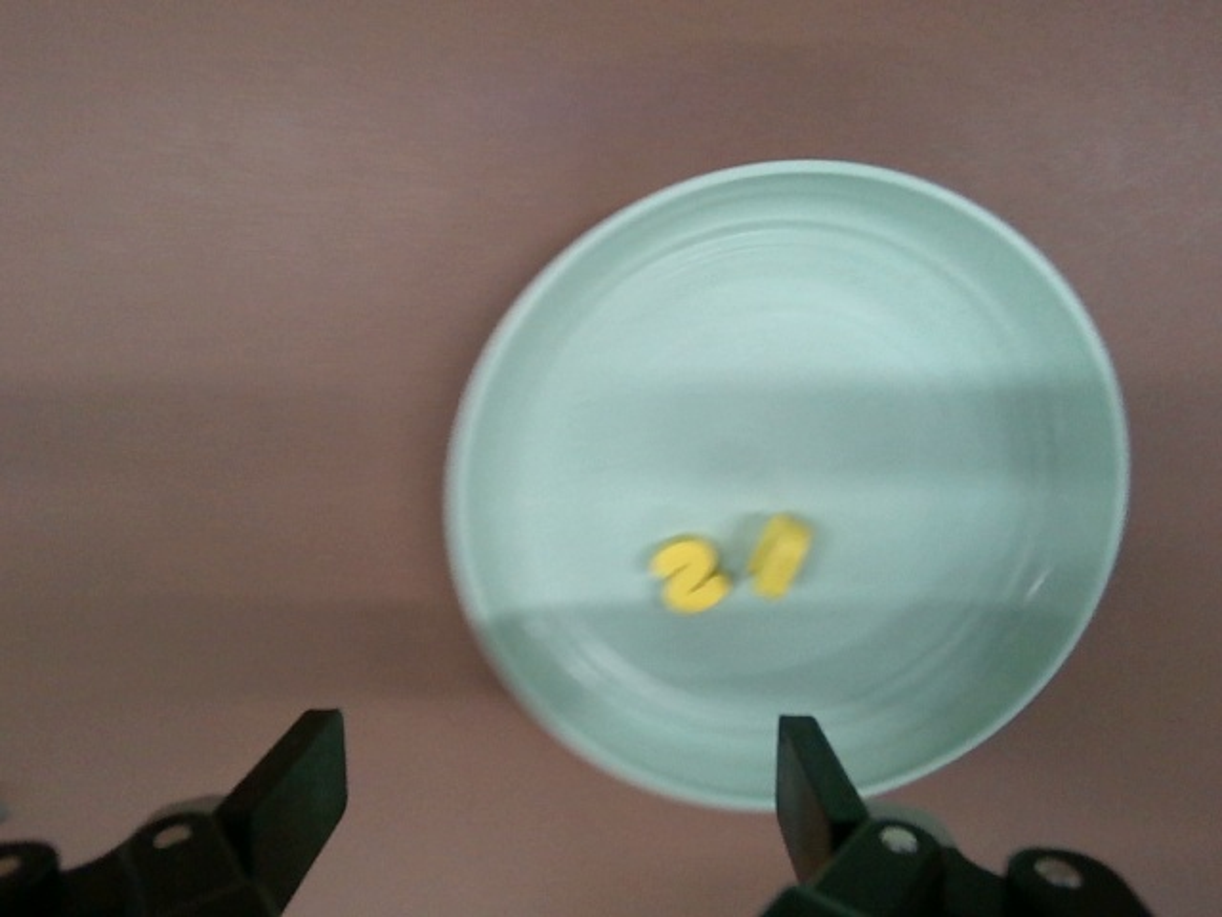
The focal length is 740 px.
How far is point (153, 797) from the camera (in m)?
0.27
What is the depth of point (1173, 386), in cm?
23.2
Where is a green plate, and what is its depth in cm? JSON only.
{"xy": [860, 325], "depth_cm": 22.5}
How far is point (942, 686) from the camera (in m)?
0.25
